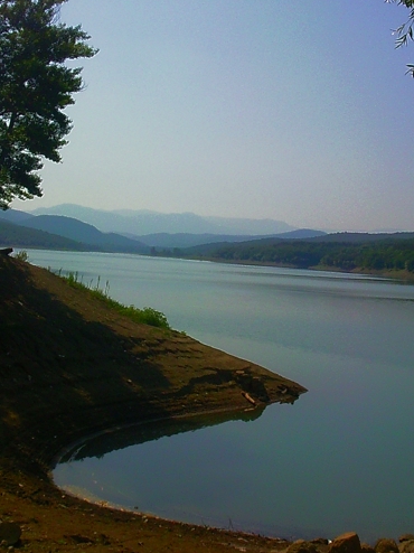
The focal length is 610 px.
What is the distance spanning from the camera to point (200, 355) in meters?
21.8

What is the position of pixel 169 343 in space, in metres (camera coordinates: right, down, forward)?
(-1.28, 2.28, 21.62)

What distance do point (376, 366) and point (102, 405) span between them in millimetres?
15037

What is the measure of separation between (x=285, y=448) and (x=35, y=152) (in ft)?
42.8

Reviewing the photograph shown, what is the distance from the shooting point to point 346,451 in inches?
601

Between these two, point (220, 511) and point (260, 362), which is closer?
point (220, 511)

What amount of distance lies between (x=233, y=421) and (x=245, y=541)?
841 centimetres

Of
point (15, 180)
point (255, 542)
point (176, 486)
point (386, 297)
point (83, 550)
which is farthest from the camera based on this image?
point (386, 297)

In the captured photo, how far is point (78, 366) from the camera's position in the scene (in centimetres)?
1674

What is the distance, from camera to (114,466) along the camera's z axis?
1322 centimetres

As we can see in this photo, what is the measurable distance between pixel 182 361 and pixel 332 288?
59.9 m

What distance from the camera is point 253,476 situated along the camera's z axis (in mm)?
13378

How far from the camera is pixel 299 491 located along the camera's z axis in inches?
491

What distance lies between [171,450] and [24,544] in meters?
8.21

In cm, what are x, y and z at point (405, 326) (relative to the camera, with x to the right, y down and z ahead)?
(1364, 341, 4141)

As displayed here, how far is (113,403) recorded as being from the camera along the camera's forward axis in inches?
641

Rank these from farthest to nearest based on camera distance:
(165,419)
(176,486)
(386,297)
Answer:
(386,297)
(165,419)
(176,486)

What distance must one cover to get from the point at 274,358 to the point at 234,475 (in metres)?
14.2

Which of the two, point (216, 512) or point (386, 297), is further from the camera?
point (386, 297)

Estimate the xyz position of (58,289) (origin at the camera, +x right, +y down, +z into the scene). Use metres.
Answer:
(-5.02, 0.40, 21.29)

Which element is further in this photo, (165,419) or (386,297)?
(386,297)

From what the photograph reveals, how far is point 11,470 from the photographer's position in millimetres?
10688

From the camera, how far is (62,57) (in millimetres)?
20553
